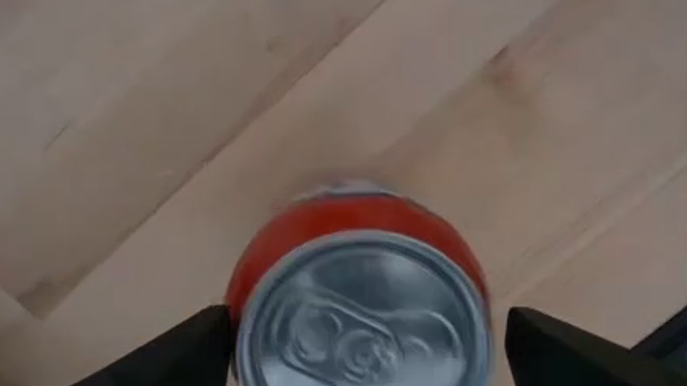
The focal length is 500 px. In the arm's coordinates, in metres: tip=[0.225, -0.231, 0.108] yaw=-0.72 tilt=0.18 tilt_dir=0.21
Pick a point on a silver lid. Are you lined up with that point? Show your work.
Silver lid: pixel (363, 335)
Where the gripper would land: (379, 332)
Offset right in the image ~ -0.005 m
Offset up in the image ~ 0.005 m
Image right, in the arm's axes = (cos(yaw), sin(yaw)) = (cos(-0.72), sin(-0.72)) = (0.752, -0.659)
Image up, in the arm's axes = (-sin(yaw), cos(yaw)) = (0.659, 0.752)
Move = offset right * image right + offset up * image up = -0.005 * (0.752, -0.659) + 0.005 * (0.659, 0.752) = (0.000, 0.007) m
Goal = tip + move = (0.225, -0.231) + (0.000, 0.007) = (0.225, -0.224) m
Length of the move = sqrt(0.000**2 + 0.007**2) = 0.007 m
Lined up (within 0.02 m)? 0.007 < 0.02, so yes
